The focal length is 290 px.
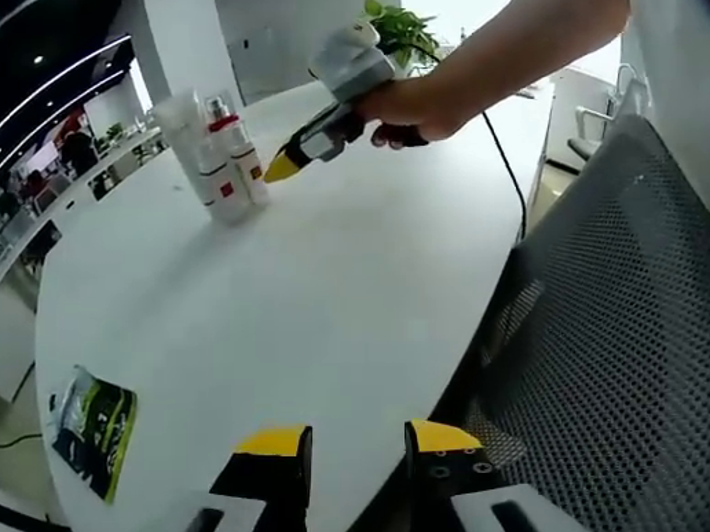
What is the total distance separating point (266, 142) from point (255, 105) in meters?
0.662

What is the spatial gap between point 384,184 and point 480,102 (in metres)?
0.167

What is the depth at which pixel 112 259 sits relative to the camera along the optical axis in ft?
1.239

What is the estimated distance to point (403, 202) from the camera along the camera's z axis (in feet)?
1.073

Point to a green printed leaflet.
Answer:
(95,429)

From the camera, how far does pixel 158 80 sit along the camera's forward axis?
6.026 ft

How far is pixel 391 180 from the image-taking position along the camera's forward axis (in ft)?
1.208

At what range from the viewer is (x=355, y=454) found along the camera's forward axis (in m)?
0.150

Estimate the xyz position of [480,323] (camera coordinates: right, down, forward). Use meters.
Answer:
(0.096, 0.042, 0.203)

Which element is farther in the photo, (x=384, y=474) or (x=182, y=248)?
(x=182, y=248)

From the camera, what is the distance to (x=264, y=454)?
3.06 inches

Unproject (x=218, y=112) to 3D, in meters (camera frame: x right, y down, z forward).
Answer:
(-0.167, -0.194, 0.295)

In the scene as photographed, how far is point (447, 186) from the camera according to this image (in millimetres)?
344

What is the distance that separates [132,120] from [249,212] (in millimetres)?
5620

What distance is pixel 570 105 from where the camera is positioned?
143.9 cm

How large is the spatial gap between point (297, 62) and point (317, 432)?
3342 mm

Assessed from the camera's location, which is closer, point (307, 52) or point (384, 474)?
point (384, 474)

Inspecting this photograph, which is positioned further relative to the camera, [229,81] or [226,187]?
[229,81]
